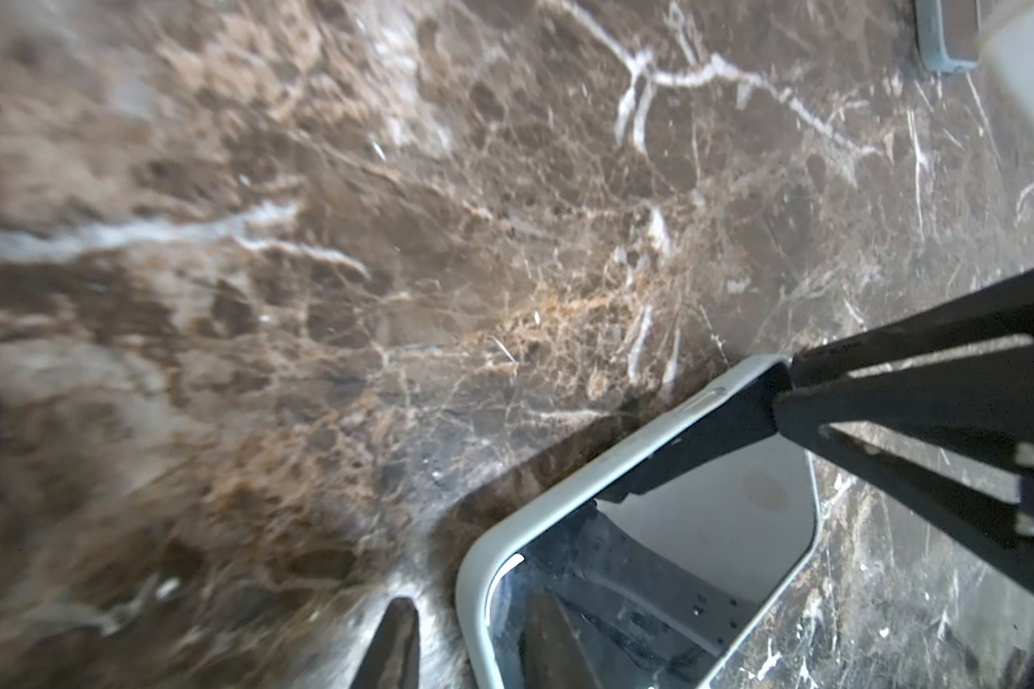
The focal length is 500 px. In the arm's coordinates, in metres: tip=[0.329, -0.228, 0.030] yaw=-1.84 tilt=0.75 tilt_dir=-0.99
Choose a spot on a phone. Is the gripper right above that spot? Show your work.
Phone: at (668, 539)
Going straight down, the gripper lands at: (414, 590)
Offset right in the picture ≈ 0.077 m
Offset up in the picture ≈ 0.000 m
Picture right, in the arm's axes = (cos(yaw), sin(yaw)) = (cos(-1.84), sin(-1.84)) = (-0.266, -0.964)
Picture up, in the arm's axes = (-sin(yaw), cos(yaw)) = (0.964, -0.266)
Move = offset right · picture right + offset up · picture up = 0.077 · (-0.266, -0.964) + 0.000 · (0.964, -0.266) = (-0.020, -0.074) m
Goal = tip + move = (0.329, -0.228) + (-0.020, -0.074) = (0.309, -0.302) m
Length of the move = √((-0.020)² + (-0.074)²) = 0.077 m
Lined up (within 0.02 m)? 0.077 ≥ 0.02, so no
